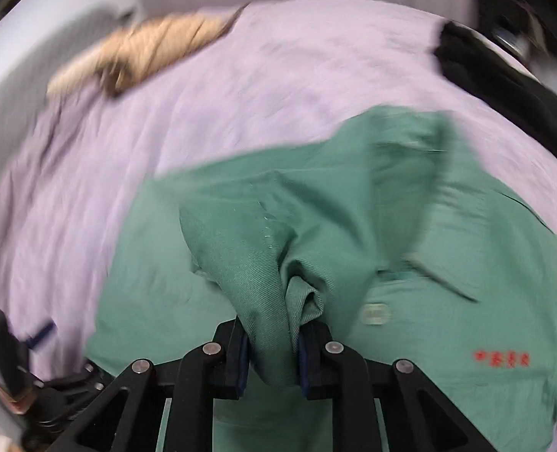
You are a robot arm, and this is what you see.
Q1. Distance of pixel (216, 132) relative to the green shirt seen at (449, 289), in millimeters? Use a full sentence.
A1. The distance from the green shirt seen at (449, 289) to pixel (216, 132) is 266 millimeters.

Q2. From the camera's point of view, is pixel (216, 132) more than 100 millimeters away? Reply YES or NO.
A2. YES.

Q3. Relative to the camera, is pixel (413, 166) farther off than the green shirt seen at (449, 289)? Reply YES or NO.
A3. YES.

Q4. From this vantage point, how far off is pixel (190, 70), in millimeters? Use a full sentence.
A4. From the viewpoint of this photo, pixel (190, 70) is 367 millimeters away.

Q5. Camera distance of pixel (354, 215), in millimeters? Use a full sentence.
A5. Along the camera's viewing axis, pixel (354, 215) is 125 millimeters out.

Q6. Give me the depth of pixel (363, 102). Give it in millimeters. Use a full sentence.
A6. Along the camera's viewing axis, pixel (363, 102) is 227 millimeters out.

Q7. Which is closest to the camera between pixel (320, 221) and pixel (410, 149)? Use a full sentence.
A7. For pixel (320, 221) versus pixel (410, 149), closer to the camera is pixel (320, 221).

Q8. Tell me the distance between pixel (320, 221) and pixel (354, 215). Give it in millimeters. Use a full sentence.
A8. Between pixel (320, 221) and pixel (354, 215), the distance is 19 millimeters.

